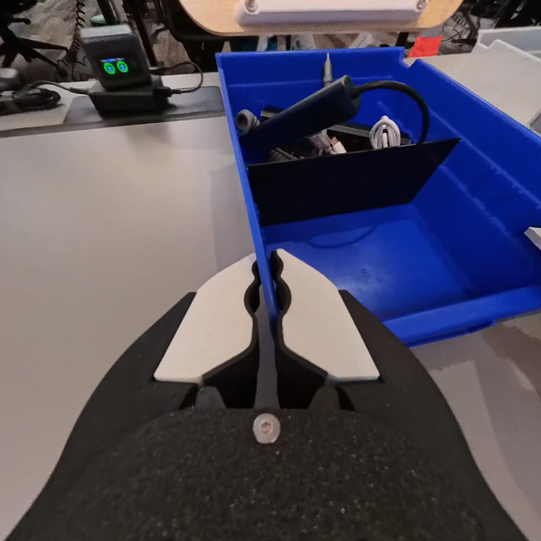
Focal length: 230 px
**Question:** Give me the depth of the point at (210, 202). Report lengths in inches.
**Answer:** 10.8 inches

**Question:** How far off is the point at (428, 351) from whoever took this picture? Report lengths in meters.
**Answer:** 0.188 meters

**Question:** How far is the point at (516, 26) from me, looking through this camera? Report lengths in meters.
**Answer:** 2.042 meters

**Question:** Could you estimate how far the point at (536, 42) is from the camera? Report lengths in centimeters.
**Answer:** 31.9 centimeters

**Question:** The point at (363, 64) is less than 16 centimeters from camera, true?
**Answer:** No

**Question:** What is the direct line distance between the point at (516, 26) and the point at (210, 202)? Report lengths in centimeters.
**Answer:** 357.5 centimeters

